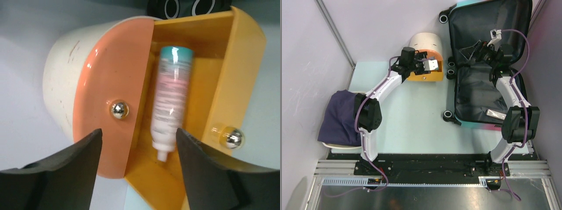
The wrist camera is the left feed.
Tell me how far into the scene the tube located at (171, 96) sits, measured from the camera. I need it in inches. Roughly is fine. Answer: 9in.
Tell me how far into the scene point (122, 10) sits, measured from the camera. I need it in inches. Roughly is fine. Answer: 15in.
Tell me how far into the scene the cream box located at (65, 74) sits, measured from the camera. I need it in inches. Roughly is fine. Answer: 8in.
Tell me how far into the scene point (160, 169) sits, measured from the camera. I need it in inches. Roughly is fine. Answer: 11in.
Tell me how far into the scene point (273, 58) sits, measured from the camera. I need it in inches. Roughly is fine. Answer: 10in.
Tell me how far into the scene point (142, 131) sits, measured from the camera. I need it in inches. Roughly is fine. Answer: 12in.
